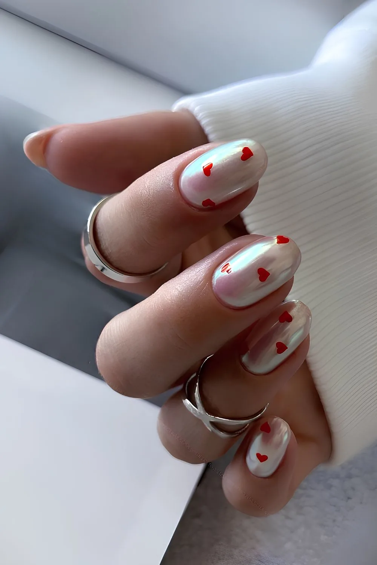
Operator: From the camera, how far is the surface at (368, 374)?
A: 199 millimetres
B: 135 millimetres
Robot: B
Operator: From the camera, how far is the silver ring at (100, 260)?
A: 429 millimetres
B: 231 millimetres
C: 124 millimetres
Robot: C
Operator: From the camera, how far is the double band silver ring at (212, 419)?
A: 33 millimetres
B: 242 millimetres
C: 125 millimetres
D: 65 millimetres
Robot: C
